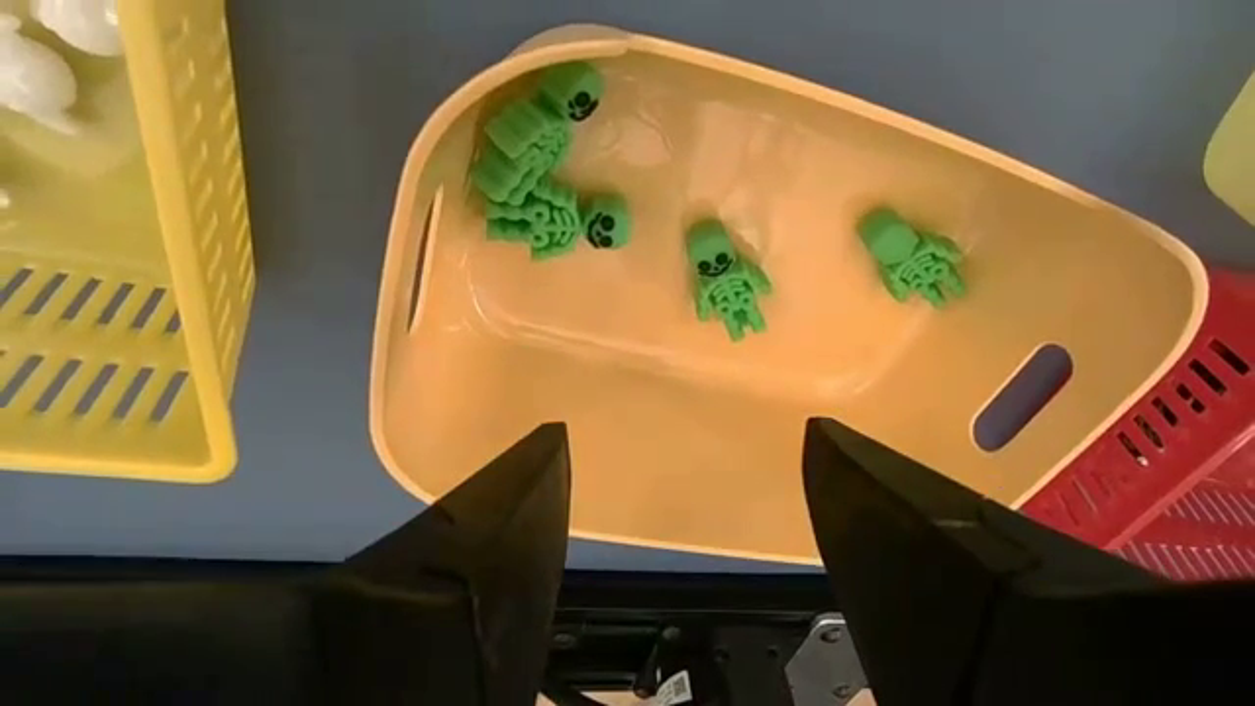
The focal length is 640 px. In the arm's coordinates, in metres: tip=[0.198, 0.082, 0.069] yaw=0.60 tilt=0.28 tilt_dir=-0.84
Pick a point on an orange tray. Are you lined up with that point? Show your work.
Orange tray: pixel (587, 424)
Going straight down, the gripper lands at: (656, 257)
Gap right in the picture ≈ -0.019 m
Gap up in the picture ≈ -0.037 m
Picture right, in the arm's axes = (cos(yaw), sin(yaw)) = (cos(0.60), sin(0.60)) = (0.825, 0.565)
Picture up, in the arm's axes = (-sin(yaw), cos(yaw)) = (-0.565, 0.825)
Move = gap right · picture right + gap up · picture up = -0.019 · (0.825, 0.565) + (-0.037) · (-0.565, 0.825) = (0.005, -0.041) m
Target = tip + move = (0.198, 0.082) + (0.005, -0.041) = (0.203, 0.041) m
Distance to move = √(0.005² + (-0.041)²) = 0.041 m
Lined up (within 0.02 m)? 0.041 ≥ 0.02, so no
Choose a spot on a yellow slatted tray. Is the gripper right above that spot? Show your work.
Yellow slatted tray: pixel (118, 295)
Going straight down, the gripper lands at: (656, 257)
Gap right in the picture ≈ -0.133 m
Gap up in the picture ≈ -0.001 m
Picture right, in the arm's axes = (cos(yaw), sin(yaw)) = (cos(0.60), sin(0.60)) = (0.825, 0.565)
Picture up, in the arm's axes = (-sin(yaw), cos(yaw)) = (-0.565, 0.825)
Move = gap right · picture right + gap up · picture up = -0.133 · (0.825, 0.565) + (-0.001) · (-0.565, 0.825) = (-0.109, -0.076) m
Target = tip + move = (0.198, 0.082) + (-0.109, -0.076) = (0.089, 0.006) m
Distance to move = √((-0.109)² + (-0.076)²) = 0.133 m
Lined up (within 0.02 m)? 0.133 ≥ 0.02, so no
